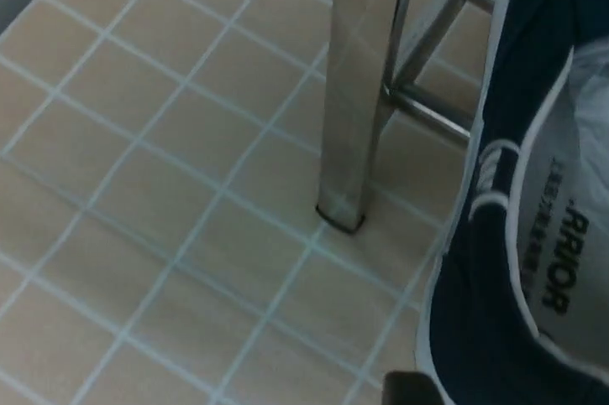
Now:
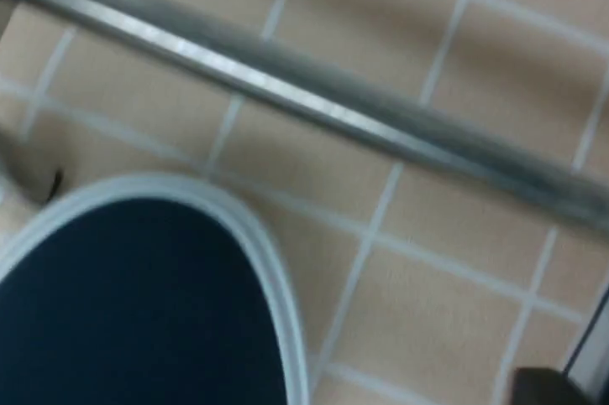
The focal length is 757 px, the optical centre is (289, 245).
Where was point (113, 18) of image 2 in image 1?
[447, 129]
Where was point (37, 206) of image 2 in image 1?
[345, 234]
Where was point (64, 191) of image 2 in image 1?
[360, 229]
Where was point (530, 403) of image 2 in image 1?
on the gripper
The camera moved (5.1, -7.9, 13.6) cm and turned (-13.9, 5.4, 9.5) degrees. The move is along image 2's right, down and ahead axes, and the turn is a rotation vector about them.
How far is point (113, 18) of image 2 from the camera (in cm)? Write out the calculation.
Same point in image 1: (447, 129)
Lens distortion: small
With the camera's turn undone = (447, 129) rotated by (13.9, -5.4, -9.5) degrees = (344, -87)
Parallax in x = 344 − 113 = 231 px
Pixels from centre = 344 − 289 = 55 px
Depth = (focal length × move right − pixels from centre × move ahead) ÷ parallax = (757 × 5.1 − 55 × 13.6) ÷ 231 = (3860.7 − 748) ÷ 231 = 3112.7 ÷ 231 = 13.5 cm
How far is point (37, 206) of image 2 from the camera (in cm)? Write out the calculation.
Same point in image 1: (345, 234)
Lens distortion: small
With the camera's turn undone = (345, 234) rotated by (13.9, -5.4, -9.5) degrees = (256, 43)
Parallax in x = 256 − 37 = 219 px
Pixels from centre = 256 − 289 = -33 px
Depth = (focal length × move right − pixels from centre × move ahead) ÷ parallax = (757 × 5.1 − (-33) × 13.6) ÷ 219 = (3860.7 − (-448.8)) ÷ 219 = 4309.5 ÷ 219 = 19.7 cm
